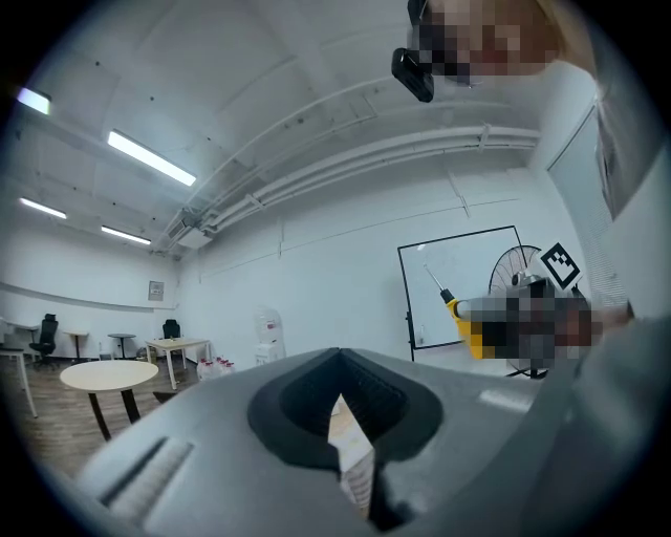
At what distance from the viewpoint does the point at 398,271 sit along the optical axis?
1.568m

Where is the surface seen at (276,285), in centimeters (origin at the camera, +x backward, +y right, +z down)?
(-208.5, -84.3, 22.6)

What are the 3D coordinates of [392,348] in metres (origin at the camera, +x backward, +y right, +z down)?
(-1.453, 0.554, 0.801)

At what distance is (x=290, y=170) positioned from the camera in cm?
230.0

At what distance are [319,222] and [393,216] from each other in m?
0.937

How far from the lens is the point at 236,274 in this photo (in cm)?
244.4

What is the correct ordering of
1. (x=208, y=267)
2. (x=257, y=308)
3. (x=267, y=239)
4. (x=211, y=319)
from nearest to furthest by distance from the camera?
(x=257, y=308) → (x=267, y=239) → (x=211, y=319) → (x=208, y=267)

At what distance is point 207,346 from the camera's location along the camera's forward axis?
238.9cm

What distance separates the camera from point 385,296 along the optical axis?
1.575m

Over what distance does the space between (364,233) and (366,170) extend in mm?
708

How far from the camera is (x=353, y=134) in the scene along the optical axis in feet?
5.781

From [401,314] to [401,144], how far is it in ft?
5.509

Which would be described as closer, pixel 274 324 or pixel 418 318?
pixel 418 318

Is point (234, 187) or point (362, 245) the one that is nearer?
point (362, 245)

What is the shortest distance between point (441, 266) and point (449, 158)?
156.5 cm

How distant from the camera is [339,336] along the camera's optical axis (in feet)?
5.477

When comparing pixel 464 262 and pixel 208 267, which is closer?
pixel 464 262

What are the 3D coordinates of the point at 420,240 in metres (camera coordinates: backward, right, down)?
(-1.536, 0.873, -0.302)

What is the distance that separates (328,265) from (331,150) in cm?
168.2

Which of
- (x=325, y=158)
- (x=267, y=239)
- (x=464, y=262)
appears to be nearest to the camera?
(x=464, y=262)

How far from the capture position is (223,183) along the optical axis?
85.53 inches

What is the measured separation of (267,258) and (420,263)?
1.997m

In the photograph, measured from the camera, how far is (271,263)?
218.9 centimetres
